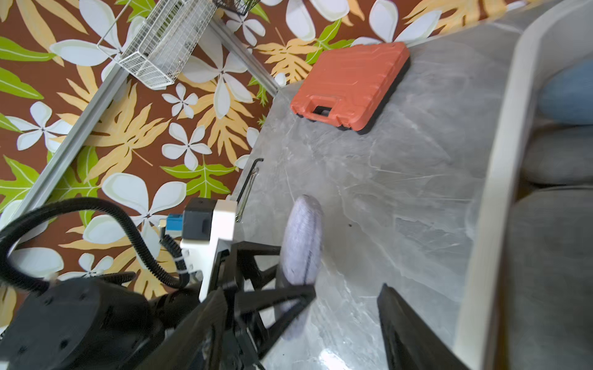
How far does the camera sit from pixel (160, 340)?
It's roughly 7.8in from the lens.
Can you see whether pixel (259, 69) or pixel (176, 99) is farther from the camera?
Looks like pixel (259, 69).
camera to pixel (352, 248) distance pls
14.9in, roughly.
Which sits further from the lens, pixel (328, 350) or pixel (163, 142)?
Looks like pixel (163, 142).
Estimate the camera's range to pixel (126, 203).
Estimated at 22.9in.
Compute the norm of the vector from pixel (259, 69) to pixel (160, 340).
~32.1in
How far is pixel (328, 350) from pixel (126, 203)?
Around 24.2in, point to point.
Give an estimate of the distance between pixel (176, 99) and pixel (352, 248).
Around 25.4in, point to point.
